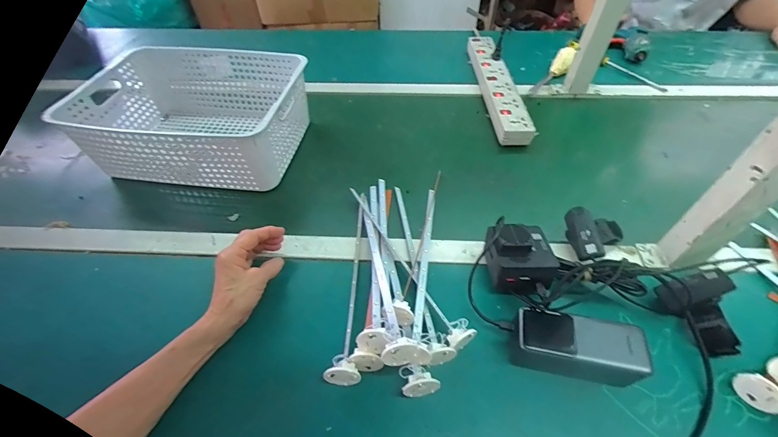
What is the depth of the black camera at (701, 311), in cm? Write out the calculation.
Opposite edges: (712, 269), (712, 357)
Physical size ≈ 10.3 cm
Apparent size = 357 − 269 = 88 px
Focal length ≈ 350 px
Distance from the camera = focal length × physical size ÷ apparent size = 350 × 10.3 ÷ 88 = 41.0 cm
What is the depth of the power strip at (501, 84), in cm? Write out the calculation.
Opposite edges: (479, 36), (520, 145)
Physical size ≈ 25.4 cm
Apparent size = √((520 − 479)² + (145 − 36)²) = 116 px
Distance from the camera = focal length × physical size ÷ apparent size = 350 × 25.4 ÷ 116 = 76.6 cm
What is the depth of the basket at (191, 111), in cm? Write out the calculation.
Opposite edges: (43, 111), (306, 131)
Physical size ≈ 46.4 cm
Apparent size = √((306 − 43)² + (131 − 111)²) = 264 px
Distance from the camera = focal length × physical size ÷ apparent size = 350 × 46.4 ÷ 264 = 61.5 cm
